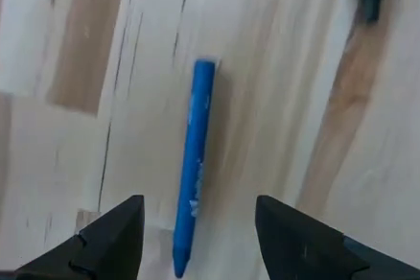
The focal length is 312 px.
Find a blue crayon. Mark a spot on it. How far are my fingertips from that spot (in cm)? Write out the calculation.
Where the fingertips would meet: pixel (206, 211), depth ≈ 11.0 cm
Blue crayon: pixel (195, 154), depth ≈ 12.1 cm
Forward = object depth - fingertip depth = 12.1 - 11.0 = 1.1 cm
Right of the fingertips ≈ -0.3 cm
Down from the fingertips ≈ -2.0 cm
Distance = √(forward² + right² + down²) = √(1.1² + (-0.3)² + (-2.0)²) = 2.3 cm
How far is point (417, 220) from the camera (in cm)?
13.1
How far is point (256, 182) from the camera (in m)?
0.129
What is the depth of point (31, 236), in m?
0.134
